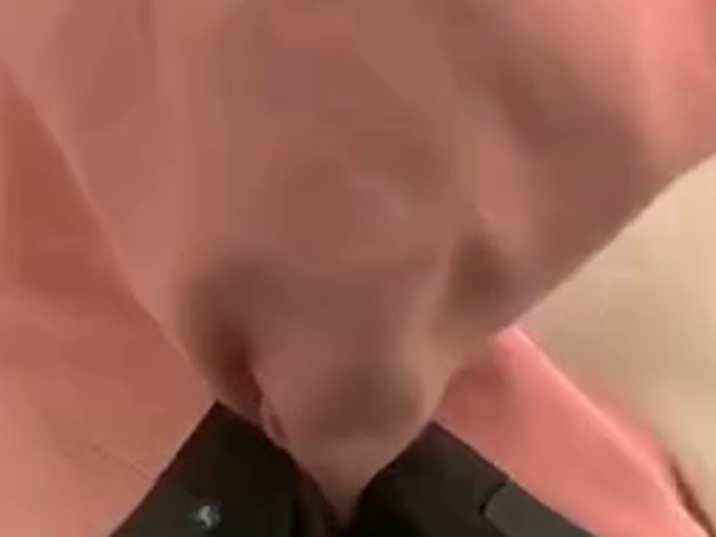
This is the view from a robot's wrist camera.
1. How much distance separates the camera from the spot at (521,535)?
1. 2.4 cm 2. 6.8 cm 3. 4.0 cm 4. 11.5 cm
2. 6.8 cm
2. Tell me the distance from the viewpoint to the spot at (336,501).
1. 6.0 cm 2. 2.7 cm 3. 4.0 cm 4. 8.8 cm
4. 8.8 cm
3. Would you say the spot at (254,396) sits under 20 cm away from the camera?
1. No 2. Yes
2. Yes
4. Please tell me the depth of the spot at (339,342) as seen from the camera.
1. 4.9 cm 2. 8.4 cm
2. 8.4 cm
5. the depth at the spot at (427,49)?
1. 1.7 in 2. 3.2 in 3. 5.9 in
2. 3.2 in
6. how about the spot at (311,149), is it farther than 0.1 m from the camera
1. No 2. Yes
1. No
